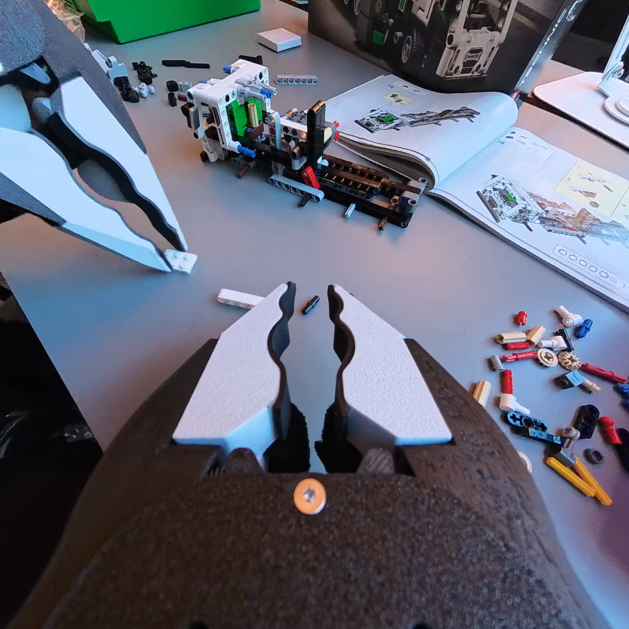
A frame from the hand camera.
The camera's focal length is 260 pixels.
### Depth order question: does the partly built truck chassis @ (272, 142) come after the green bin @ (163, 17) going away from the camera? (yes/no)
no

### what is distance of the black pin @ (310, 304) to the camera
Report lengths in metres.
0.186

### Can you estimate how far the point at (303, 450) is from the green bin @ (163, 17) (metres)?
0.616

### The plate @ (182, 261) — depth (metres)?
0.200

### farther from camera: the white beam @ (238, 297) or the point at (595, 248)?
point at (595, 248)

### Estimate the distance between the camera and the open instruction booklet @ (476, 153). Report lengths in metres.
0.281

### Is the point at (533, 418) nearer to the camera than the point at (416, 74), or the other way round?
point at (533, 418)

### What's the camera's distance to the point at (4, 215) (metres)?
0.141

